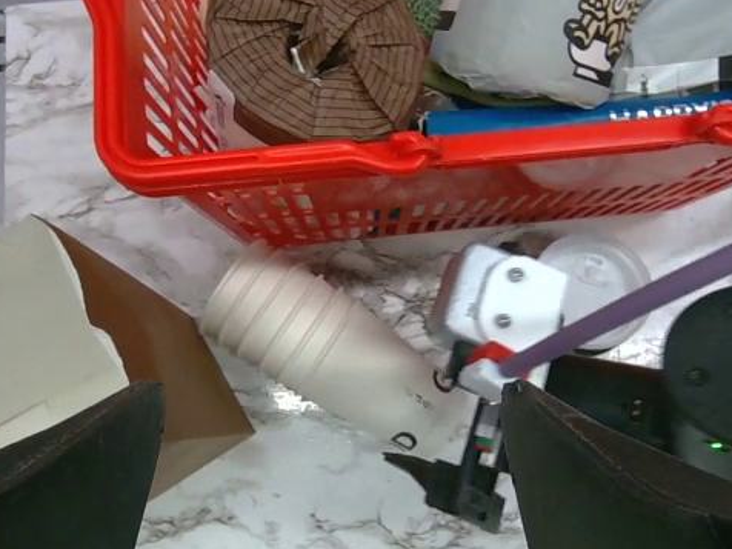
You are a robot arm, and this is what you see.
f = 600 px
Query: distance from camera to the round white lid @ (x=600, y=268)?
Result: about 19.3 inches
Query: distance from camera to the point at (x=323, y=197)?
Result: about 14.7 inches
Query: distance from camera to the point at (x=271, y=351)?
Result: about 16.6 inches
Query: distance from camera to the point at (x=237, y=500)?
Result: about 18.6 inches
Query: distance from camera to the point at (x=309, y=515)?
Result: about 18.5 inches
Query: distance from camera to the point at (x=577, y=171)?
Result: about 14.6 inches
